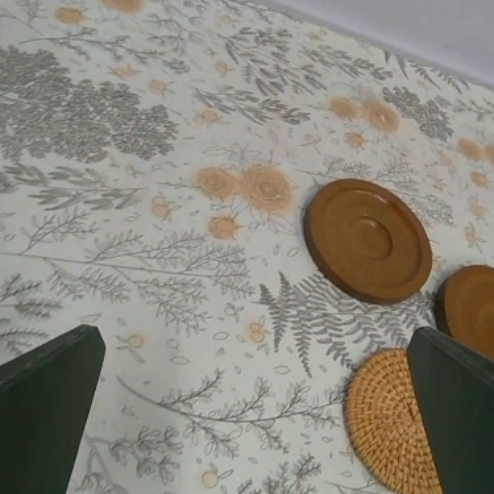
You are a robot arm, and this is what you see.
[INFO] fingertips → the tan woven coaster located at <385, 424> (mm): 214
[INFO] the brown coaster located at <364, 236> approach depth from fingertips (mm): 197
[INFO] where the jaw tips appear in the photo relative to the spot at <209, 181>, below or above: below
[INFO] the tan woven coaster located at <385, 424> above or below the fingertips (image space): below
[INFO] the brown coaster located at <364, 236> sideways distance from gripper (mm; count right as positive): 80
